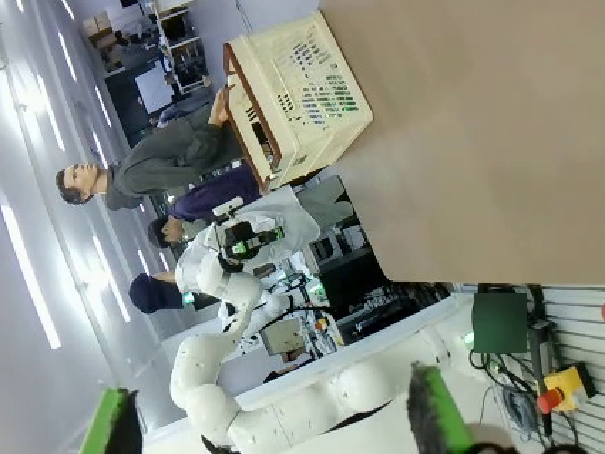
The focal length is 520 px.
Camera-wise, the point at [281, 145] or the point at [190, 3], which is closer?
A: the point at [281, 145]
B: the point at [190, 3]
A
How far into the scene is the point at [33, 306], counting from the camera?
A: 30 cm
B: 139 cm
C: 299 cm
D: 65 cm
C
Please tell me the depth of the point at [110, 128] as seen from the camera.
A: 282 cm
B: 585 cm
B
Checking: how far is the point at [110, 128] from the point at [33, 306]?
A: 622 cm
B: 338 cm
B
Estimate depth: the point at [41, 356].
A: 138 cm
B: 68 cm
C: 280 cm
C
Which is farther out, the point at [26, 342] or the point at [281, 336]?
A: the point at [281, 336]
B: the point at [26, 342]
A
